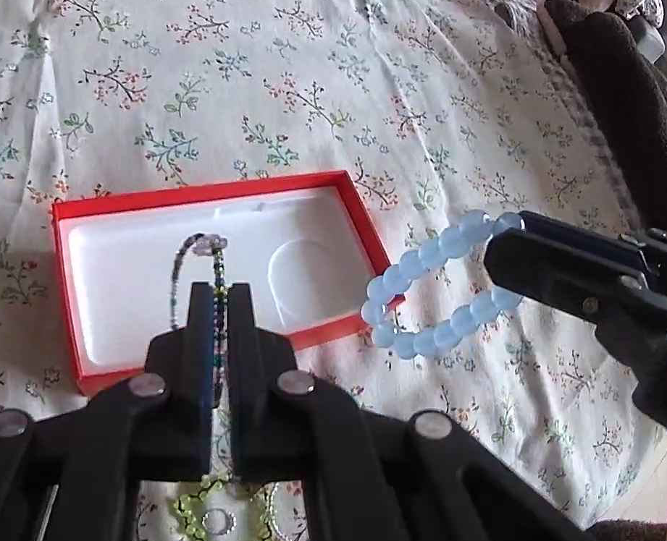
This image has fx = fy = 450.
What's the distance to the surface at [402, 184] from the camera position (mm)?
376 mm.

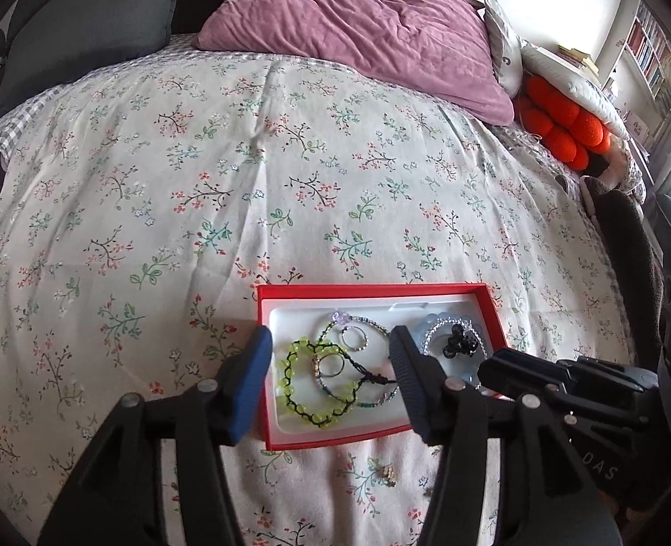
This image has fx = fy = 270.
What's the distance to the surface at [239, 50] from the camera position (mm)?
401 mm.

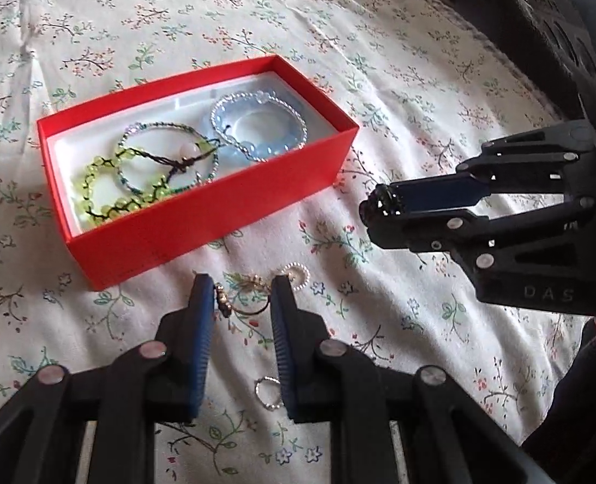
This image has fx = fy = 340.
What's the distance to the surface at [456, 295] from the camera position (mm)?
219 mm.

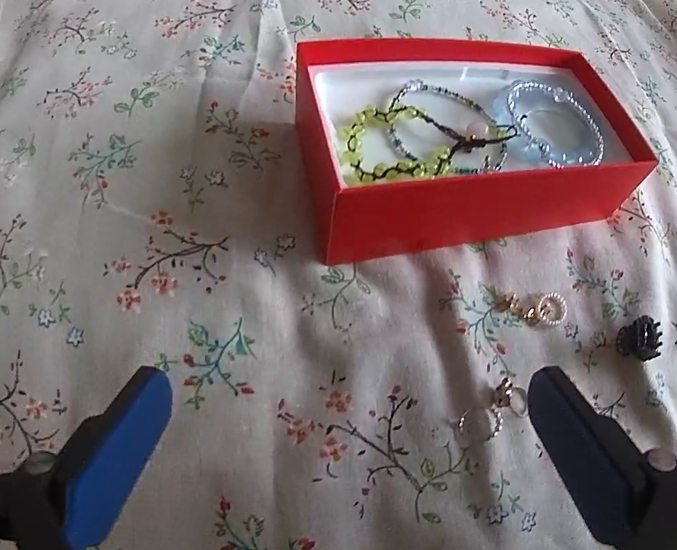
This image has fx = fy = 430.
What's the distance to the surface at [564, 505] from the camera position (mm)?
151 mm.

